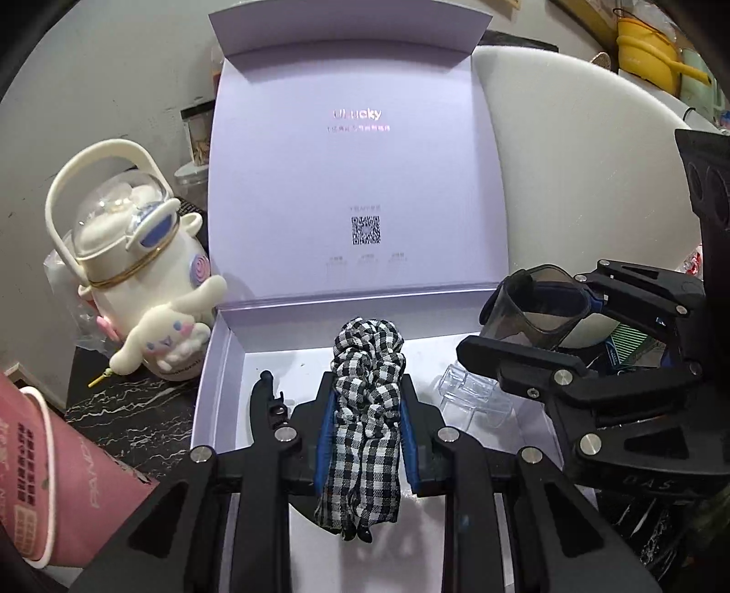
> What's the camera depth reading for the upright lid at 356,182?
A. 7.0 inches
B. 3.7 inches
A.
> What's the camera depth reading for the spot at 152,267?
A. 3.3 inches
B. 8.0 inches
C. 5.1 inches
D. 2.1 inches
C.
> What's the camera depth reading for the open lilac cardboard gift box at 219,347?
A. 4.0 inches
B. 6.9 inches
B.
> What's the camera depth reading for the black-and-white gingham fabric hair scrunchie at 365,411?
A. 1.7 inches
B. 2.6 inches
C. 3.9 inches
C.
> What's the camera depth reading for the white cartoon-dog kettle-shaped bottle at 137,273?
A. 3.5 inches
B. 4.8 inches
B.
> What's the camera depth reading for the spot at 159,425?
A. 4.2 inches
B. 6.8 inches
B.
